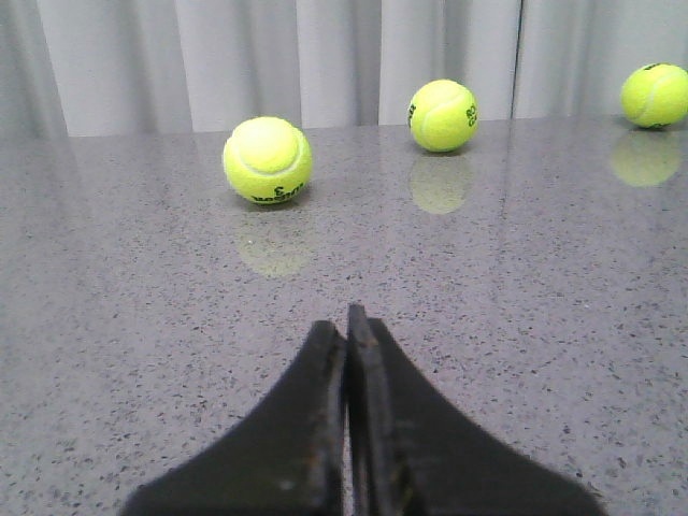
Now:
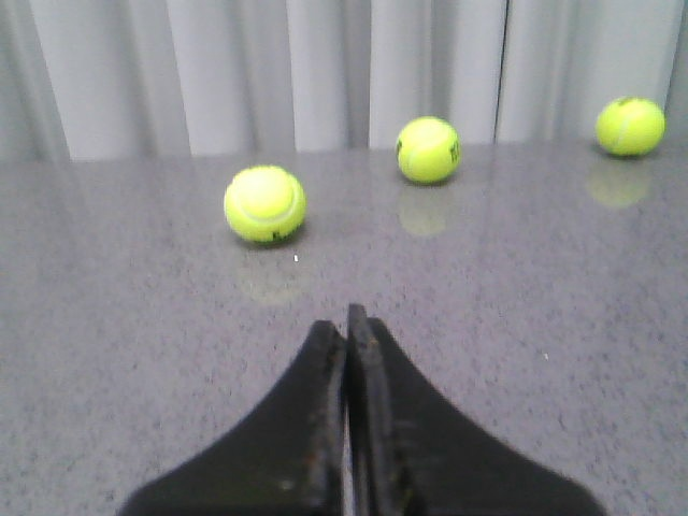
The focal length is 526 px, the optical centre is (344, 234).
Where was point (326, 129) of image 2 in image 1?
[334, 104]
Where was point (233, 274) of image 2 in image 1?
[232, 232]
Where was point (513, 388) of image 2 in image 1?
[548, 335]
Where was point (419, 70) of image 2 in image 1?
[433, 40]
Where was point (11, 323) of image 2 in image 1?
out of view
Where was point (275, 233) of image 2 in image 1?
[278, 188]
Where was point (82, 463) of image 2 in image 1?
[47, 410]
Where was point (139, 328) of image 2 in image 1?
[125, 280]
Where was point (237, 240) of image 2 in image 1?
[237, 202]
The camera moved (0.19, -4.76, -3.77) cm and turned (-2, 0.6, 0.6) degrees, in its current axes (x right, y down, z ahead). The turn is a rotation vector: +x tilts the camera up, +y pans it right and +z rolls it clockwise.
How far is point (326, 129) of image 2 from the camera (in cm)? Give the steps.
Match in image 1: (334, 104)
Lens distortion: small
Without the rotation = (334, 104) rotated by (2, -0.6, -0.6) degrees = (327, 84)
Shift in y = 84 − 129 = -45 px
Pixels from centre = 84 − 234 = -150 px
Depth = (focal length × move down − pixels from centre × move ahead) / shift = (526 × (-4.76) − (-150) × (-3.77)) / (-45) = (-2503.76 − 565.5) / (-45) = -3069.26 / (-45) = 68.2 cm
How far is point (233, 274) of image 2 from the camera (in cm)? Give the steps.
Match in image 1: (232, 232)
Lens distortion: small
Without the rotation = (232, 232) rotated by (2, -0.6, -0.6) degrees = (226, 215)
Shift in y = 215 − 274 = -59 px
Pixels from centre = 215 − 234 = -19 px
Depth = (focal length × move down − pixels from centre × move ahead) / shift = (526 × (-4.76) − (-19) × (-3.77)) / (-59) = (-2503.76 − 71.63) / (-59) = -2575.39 / (-59) = 43.7 cm
